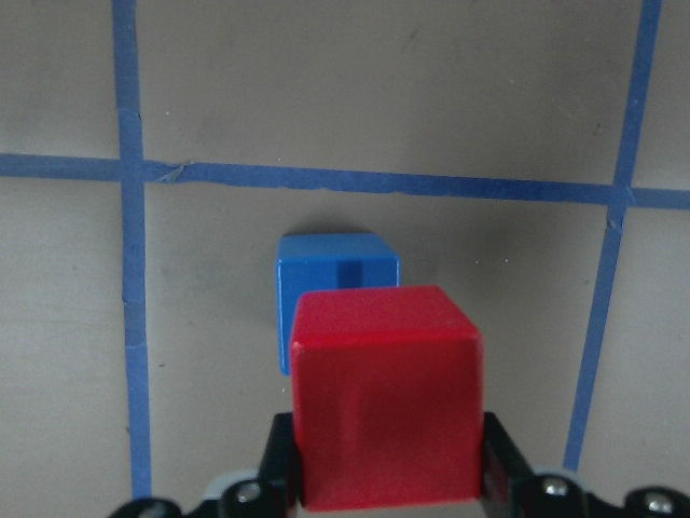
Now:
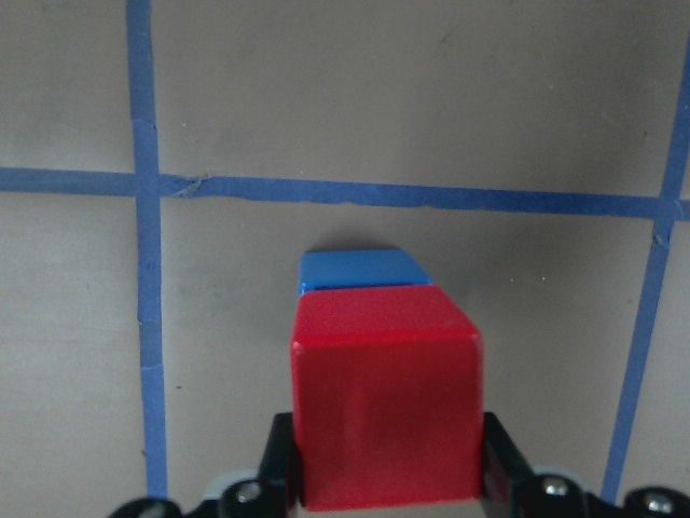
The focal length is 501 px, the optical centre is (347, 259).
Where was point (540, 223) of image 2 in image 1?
[503, 209]
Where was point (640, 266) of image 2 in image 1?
[596, 249]
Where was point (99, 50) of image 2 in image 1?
[86, 41]
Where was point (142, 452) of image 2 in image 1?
[127, 429]
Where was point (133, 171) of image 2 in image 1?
[118, 157]
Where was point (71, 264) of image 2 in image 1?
[58, 247]
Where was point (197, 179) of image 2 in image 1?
[180, 165]
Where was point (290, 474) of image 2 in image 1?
on the gripper
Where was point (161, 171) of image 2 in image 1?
[145, 157]
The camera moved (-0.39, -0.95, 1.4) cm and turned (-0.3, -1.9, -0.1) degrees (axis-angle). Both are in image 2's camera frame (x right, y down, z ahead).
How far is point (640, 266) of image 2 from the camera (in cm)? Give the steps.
Match in image 1: (596, 249)
Lens distortion: small
Corrected for the turn = (596, 249) rotated by (0.3, 1.9, 0.1) degrees = (617, 247)
Parallax in x = 617 − 640 = -23 px
Pixels from centre = 617 − 347 = 270 px
Depth = (focal length × move right − pixels from centre × move ahead) / parallax = (501 × (-0.39) − 270 × 1.4) / (-23) = (-195.39 − 378) / (-23) = -573.39 / (-23) = 24.9 cm
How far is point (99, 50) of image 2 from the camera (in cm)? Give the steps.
Match in image 1: (86, 41)
Lens distortion: small
Corrected for the turn = (86, 41) rotated by (0.3, 1.9, 0.1) degrees = (107, 41)
Parallax in y = 41 − 50 = -9 px, too small to triangulate
Depth ≈ 20.1 cm
